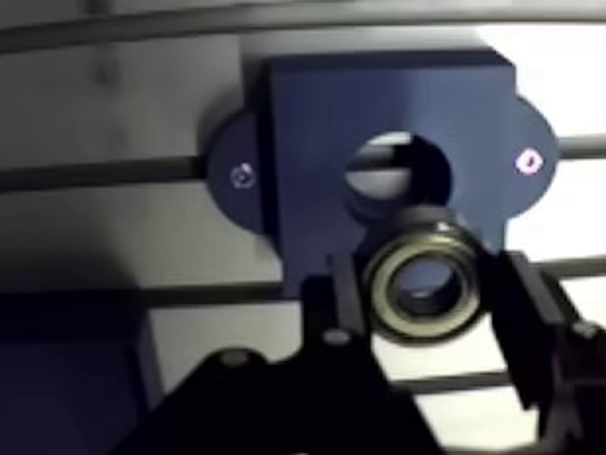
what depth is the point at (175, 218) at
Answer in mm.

261

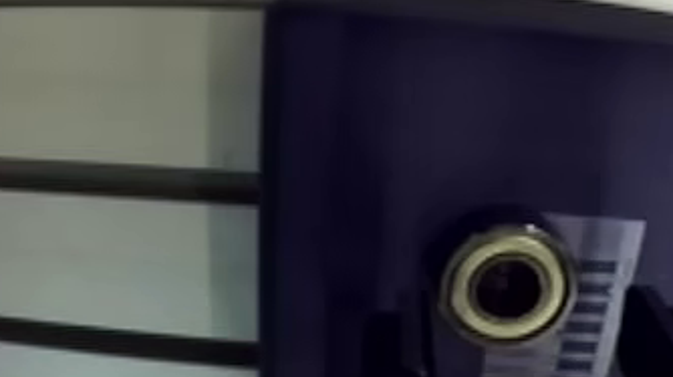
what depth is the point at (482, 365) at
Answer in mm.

201

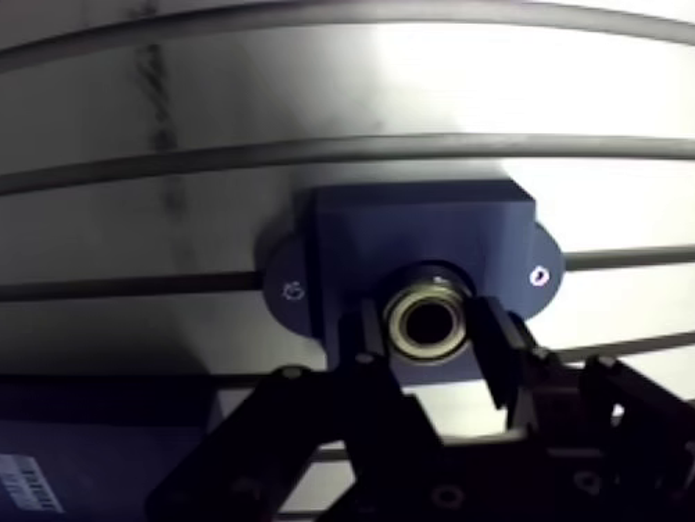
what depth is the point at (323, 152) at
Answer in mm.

192

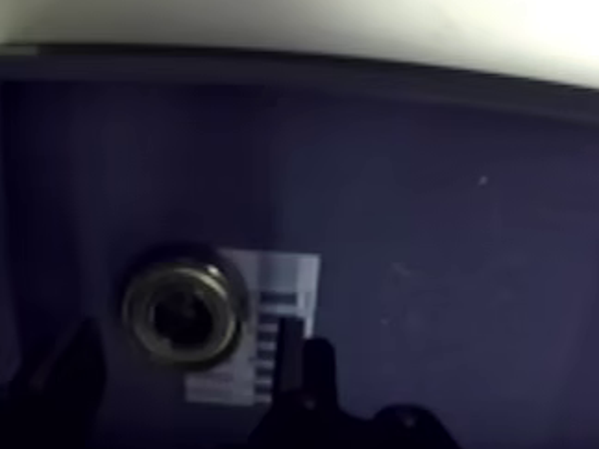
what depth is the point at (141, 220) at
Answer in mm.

185

